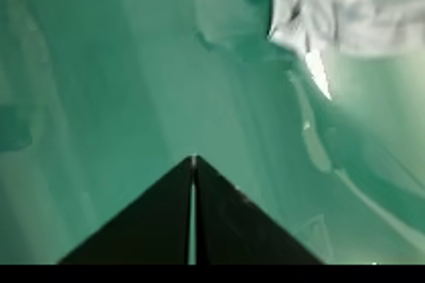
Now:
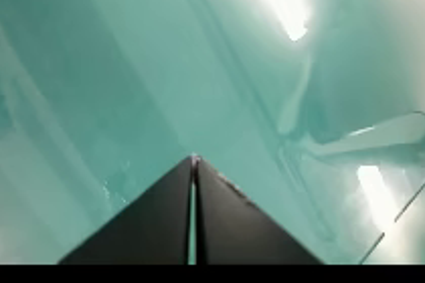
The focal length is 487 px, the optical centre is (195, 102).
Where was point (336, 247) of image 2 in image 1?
out of view
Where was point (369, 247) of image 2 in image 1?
out of view
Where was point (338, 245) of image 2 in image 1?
out of view
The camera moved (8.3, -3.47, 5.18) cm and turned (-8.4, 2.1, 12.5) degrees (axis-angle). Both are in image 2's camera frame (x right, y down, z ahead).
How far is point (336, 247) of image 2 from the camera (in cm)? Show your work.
Same point in image 1: out of view, so can't triangulate
Depth by eye ≈ 51.2 cm
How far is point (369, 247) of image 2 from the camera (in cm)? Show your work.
Same point in image 1: out of view, so can't triangulate
Depth by eye ≈ 54.0 cm
